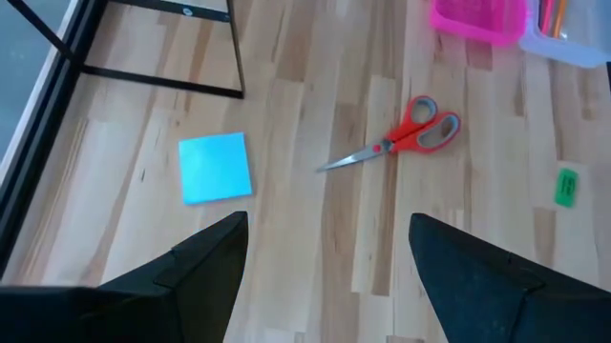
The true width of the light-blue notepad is 77 millimetres.
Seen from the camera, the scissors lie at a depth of 401 millimetres.
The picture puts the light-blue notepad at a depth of 363 millimetres.
